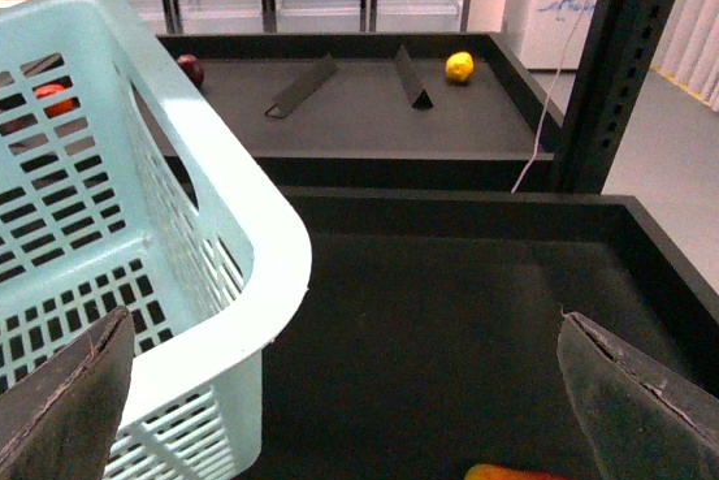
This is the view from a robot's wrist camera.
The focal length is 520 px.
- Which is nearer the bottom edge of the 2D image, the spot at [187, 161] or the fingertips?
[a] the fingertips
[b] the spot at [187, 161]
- [a]
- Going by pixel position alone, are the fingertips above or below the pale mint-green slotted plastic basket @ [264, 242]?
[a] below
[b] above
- [a]
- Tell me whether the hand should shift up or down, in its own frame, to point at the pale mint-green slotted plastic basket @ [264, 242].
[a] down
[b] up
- [a]
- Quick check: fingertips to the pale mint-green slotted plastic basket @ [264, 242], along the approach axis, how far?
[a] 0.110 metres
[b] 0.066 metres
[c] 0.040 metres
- [b]
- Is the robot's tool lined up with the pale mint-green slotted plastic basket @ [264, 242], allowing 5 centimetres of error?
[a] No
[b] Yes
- [b]
